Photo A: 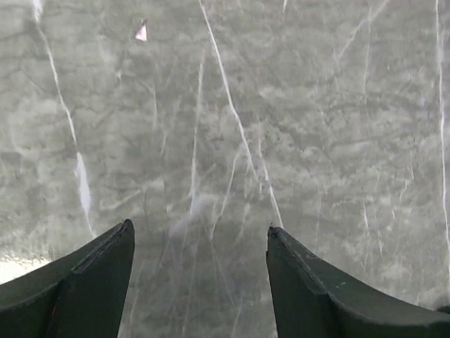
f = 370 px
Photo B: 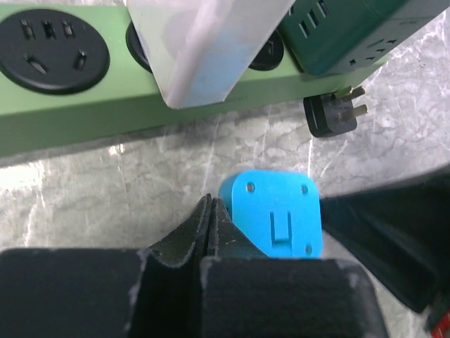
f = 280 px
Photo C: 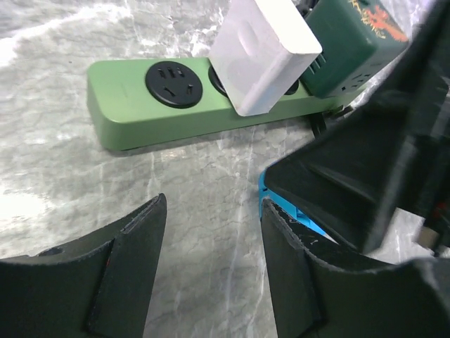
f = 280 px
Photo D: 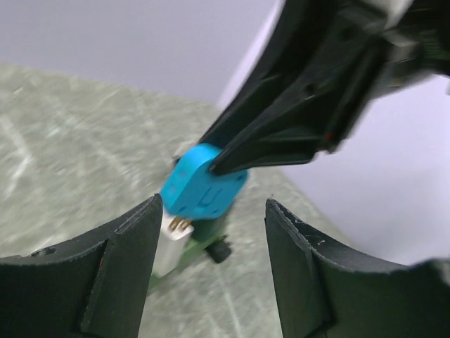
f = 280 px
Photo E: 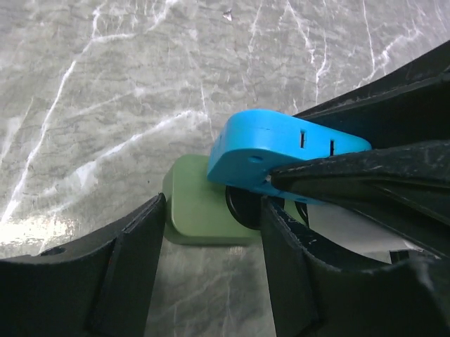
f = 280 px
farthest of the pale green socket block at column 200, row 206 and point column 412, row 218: The pale green socket block at column 200, row 206.
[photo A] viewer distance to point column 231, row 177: 22.4 centimeters.
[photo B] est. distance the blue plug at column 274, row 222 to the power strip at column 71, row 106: 11.2 centimeters.
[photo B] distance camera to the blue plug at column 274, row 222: 15.3 centimeters.
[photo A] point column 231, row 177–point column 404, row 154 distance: 14.1 centimeters.
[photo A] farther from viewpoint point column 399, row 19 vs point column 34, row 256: Point column 399, row 19.
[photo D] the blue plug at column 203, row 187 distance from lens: 19.2 centimeters.
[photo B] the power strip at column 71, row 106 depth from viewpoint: 9.6 centimeters.
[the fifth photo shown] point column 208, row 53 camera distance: 22.0 centimeters.
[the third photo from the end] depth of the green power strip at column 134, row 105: 15.4 centimeters.
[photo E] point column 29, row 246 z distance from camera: 13.1 centimeters.
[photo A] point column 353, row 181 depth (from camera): 25.6 centimeters.
